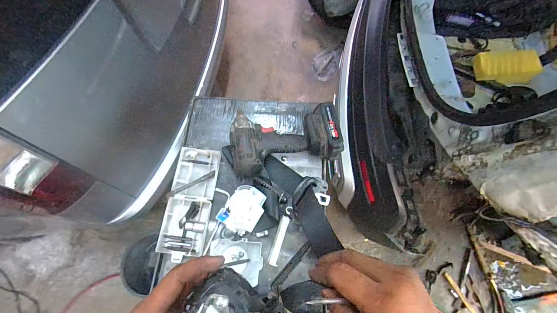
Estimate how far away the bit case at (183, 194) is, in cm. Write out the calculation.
Endpoints: (200, 149), (177, 263)
True size ≈ 24.4 cm
Size in the image = √((200 - 177)² + (263 - 149)²) = 116 px
Focal length ≈ 260 px
Distance from the camera = focal length · true size / size in the image = 260 · 24.4 / 116 = 54.7 cm
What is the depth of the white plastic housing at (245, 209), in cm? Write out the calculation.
Endpoints: (256, 188), (231, 231)
True size ≈ 10.0 cm
Size in the image = √((256 - 231)² + (231 - 188)²) = 50 px
Distance from the camera = focal length · true size / size in the image = 260 · 10.0 / 50 = 52.0 cm
